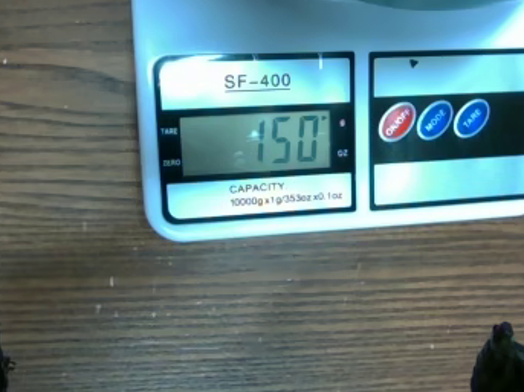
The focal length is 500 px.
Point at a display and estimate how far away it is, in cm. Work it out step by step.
Pixel: (265, 141)
Edges: (182, 147), (329, 139)
Apparent size = sqrt((329 - 182)^2 + (147 - 139)^2) = 147 px
True size: about 5.1 cm
Distance = focal length * true size / apparent size = 500 * 5.1 / 147 = 17.3 cm
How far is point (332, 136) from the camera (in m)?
0.174
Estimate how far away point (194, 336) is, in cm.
18.7
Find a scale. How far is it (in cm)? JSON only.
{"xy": [342, 113], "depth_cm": 17.3}
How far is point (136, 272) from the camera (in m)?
0.183
